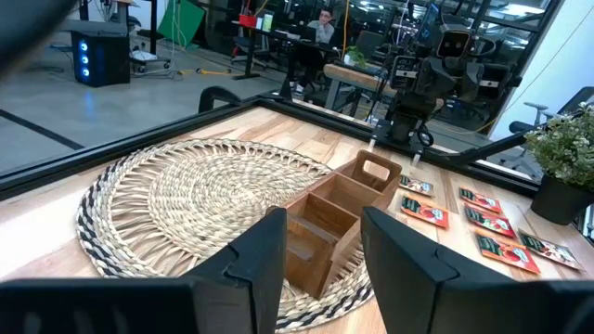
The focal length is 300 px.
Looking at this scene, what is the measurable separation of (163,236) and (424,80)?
0.46 m

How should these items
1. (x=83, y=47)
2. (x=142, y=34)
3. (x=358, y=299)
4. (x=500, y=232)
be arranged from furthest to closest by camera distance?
1. (x=142, y=34)
2. (x=83, y=47)
3. (x=500, y=232)
4. (x=358, y=299)

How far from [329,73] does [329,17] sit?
224.3 centimetres

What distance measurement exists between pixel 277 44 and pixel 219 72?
108.4cm

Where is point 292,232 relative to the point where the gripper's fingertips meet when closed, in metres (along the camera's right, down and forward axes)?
(-0.015, 0.037, 0.158)

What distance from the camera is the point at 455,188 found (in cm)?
60.2

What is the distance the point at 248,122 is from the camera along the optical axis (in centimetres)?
67.1

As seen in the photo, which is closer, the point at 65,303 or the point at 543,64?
the point at 65,303

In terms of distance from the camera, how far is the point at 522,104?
12.665ft

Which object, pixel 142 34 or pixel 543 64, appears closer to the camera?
pixel 543 64

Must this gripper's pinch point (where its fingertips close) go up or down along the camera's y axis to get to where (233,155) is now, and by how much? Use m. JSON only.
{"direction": "up", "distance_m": 0.043}

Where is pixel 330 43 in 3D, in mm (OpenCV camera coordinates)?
(429, -1691, 4004)

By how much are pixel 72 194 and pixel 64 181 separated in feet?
0.10

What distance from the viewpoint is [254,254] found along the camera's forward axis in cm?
7.0

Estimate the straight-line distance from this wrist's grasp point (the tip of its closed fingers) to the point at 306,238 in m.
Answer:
0.16

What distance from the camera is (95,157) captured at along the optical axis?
382 millimetres

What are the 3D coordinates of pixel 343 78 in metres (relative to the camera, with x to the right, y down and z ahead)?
(0.308, -0.624, 2.053)

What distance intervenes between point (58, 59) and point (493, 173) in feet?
13.91

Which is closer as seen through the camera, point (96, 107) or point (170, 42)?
point (96, 107)

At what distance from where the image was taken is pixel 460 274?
60 millimetres

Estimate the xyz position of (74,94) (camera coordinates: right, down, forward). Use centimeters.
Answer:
(-202.1, -68.2, 268.3)

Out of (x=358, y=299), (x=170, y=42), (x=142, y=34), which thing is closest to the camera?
(x=358, y=299)

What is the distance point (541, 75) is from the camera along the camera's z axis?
12.098 ft

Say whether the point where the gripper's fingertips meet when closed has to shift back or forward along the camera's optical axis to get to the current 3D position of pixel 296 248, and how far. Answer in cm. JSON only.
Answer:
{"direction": "forward", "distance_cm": 16.3}

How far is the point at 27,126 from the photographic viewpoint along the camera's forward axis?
201.2cm

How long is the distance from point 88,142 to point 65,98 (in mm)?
893

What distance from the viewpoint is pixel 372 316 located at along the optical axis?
276mm
